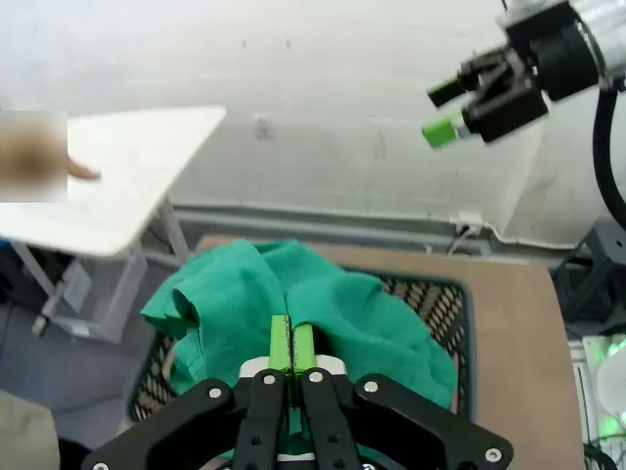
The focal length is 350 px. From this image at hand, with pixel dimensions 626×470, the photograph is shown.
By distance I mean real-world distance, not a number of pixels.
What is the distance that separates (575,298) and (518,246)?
43.5cm

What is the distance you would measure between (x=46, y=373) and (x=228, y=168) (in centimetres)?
138.9

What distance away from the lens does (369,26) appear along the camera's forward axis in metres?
1.122

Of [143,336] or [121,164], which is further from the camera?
[143,336]

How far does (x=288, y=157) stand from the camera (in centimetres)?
163.4

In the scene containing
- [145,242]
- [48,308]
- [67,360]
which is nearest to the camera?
[67,360]

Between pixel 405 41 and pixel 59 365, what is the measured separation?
204.0cm

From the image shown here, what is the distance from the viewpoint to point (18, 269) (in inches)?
53.98

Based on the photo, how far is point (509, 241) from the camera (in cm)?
161.8

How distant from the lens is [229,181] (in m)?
1.806

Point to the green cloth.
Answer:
[377, 324]

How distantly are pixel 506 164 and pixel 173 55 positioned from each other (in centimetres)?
155.0

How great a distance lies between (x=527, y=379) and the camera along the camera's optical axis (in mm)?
382

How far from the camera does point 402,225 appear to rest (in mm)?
1814

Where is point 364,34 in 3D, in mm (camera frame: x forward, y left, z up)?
(1149, -192, 740)

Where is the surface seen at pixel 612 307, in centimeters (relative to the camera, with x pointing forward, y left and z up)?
(123.8, -145.0, -34.3)

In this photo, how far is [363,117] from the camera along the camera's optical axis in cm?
141.5

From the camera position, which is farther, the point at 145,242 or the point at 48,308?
the point at 145,242
